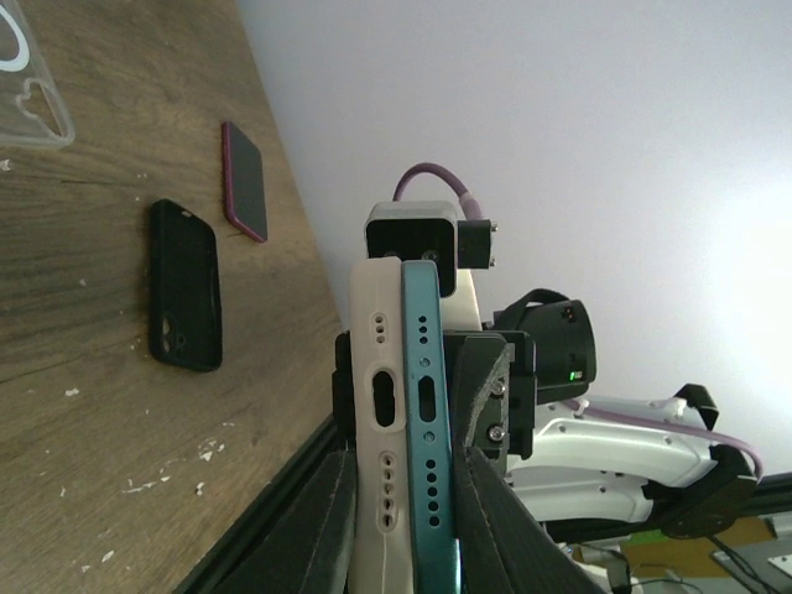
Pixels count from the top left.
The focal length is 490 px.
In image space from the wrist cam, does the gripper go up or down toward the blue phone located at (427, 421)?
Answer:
up
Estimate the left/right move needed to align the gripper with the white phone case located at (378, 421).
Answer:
0.5 cm to the left
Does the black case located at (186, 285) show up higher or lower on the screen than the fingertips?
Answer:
higher
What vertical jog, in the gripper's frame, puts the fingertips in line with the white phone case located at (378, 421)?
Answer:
0.9 cm up
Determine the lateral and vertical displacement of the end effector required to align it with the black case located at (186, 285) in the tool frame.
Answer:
19.3 cm to the left / 9.7 cm down
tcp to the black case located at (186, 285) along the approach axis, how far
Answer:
32.7 cm
